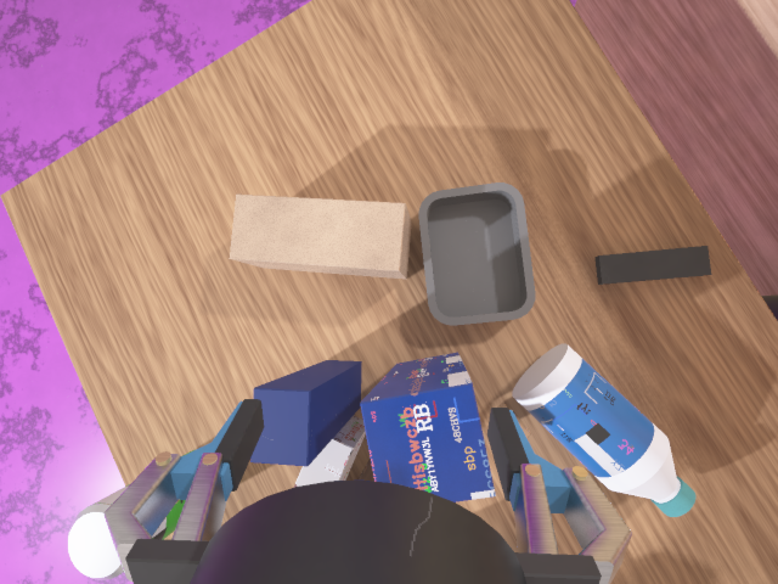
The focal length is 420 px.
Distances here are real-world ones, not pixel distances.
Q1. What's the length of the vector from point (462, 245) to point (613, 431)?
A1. ~7.9 inches

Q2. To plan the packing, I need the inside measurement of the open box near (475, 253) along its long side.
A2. ~4.3 inches

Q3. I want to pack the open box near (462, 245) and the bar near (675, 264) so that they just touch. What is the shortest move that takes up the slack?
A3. ~2.6 inches

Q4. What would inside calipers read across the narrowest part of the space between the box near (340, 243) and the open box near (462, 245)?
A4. ~0.4 inches

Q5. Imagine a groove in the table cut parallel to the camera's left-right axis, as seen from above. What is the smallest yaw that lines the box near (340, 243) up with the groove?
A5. ~5°

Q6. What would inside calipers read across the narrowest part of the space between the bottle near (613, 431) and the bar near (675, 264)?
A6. ~2.7 inches

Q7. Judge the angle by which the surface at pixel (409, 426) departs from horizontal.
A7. ~0°

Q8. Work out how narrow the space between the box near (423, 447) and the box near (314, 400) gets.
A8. ~1.4 inches

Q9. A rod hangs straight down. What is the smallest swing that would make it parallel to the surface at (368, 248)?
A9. ~90°

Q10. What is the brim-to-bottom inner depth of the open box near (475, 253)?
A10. ~1.1 inches

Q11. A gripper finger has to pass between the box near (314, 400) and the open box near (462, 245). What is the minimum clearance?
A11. ~3.3 inches

